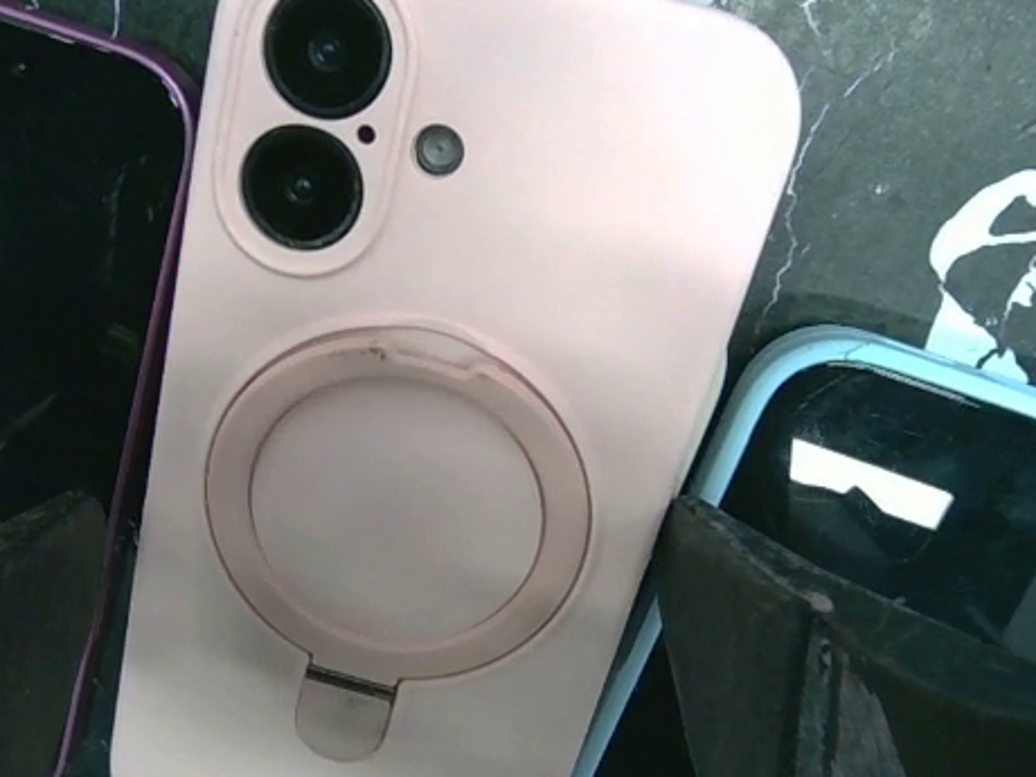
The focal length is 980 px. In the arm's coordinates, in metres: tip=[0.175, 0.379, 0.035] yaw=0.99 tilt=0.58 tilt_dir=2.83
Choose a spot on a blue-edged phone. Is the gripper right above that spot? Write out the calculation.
Blue-edged phone: at (1010, 510)
Spot straight below the gripper: (373, 517)
Gap right in the picture ≈ 0.095 m
Gap up in the picture ≈ 0.003 m
Picture right, in the arm's axes = (cos(yaw), sin(yaw)) = (cos(0.99), sin(0.99)) = (0.549, 0.836)
Picture up, in the arm's axes = (-sin(yaw), cos(yaw)) = (-0.836, 0.549)
Move = gap right * picture right + gap up * picture up = 0.095 * (0.549, 0.836) + 0.003 * (-0.836, 0.549) = (0.050, 0.081) m
Goal = tip + move = (0.175, 0.379) + (0.050, 0.081) = (0.225, 0.460) m
Distance to move = sqrt(0.050^2 + 0.081^2) = 0.095 m
Lined up (within 0.02 m)? 0.095 >= 0.02, so no
